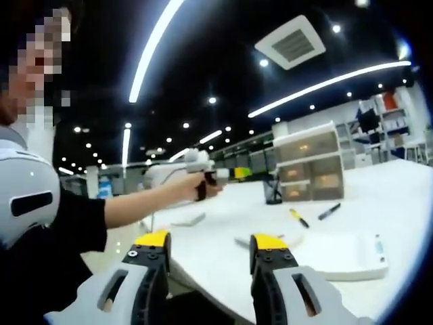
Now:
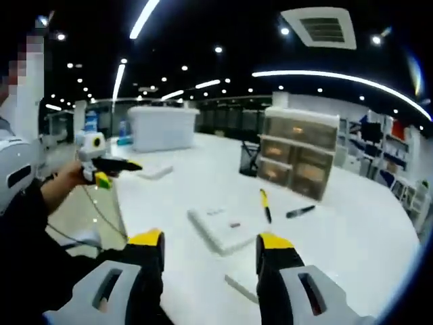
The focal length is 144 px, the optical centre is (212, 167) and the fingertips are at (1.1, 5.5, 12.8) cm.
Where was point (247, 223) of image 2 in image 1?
[288, 233]
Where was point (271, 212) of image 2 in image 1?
[305, 221]
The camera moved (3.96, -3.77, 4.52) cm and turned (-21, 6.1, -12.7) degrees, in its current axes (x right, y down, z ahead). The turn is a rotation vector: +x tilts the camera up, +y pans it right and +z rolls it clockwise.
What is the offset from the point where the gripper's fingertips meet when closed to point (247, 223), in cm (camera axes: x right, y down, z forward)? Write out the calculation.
Same point in image 1: (288, 233)
Lens distortion: too large to triangulate
Estimated depth ≈ 23.2 cm
Right of the camera ≈ 6.0 cm
Down from the camera ≈ 9.8 cm
From the fingertips = (right, down, depth) - fingertips = (6.0, 9.8, 23.2) - (1.1, 5.5, 12.8) = (4.9, 4.3, 10.4) cm
If I closed now, would that point be between the fingertips? no
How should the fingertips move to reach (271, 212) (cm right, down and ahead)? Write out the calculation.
Same point in image 1: (305, 221)
Lens distortion: too large to triangulate
Estimated depth ≈ 27.8 cm
Right of the camera ≈ 12.4 cm
Down from the camera ≈ 9.6 cm
From the fingertips = (right, down, depth) - fingertips = (12.4, 9.6, 27.8) - (1.1, 5.5, 12.8) = (11.3, 4.1, 15.0) cm
If I closed now, would that point be between the fingertips? no
